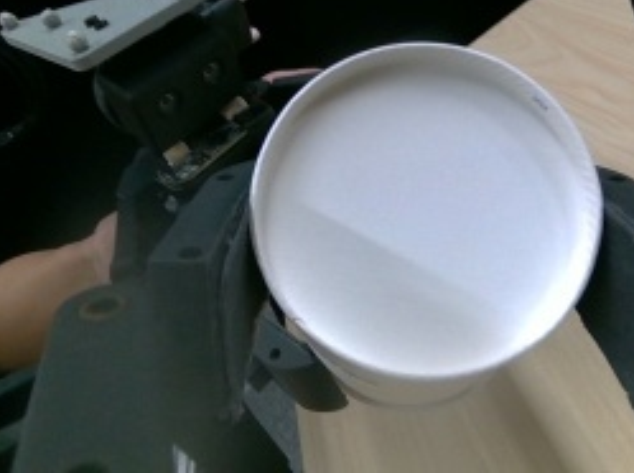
Query: The paper cup at pixel (429, 199) — how wide is it in reality? Answer in a sentence.
Result: The paper cup at pixel (429, 199) measures 52 millimeters across.
Query: What's the camera's distance to the paper cup at pixel (429, 199)? Answer in a sentence.
Result: From the viewpoint of this photo, the paper cup at pixel (429, 199) is 85 millimeters away.
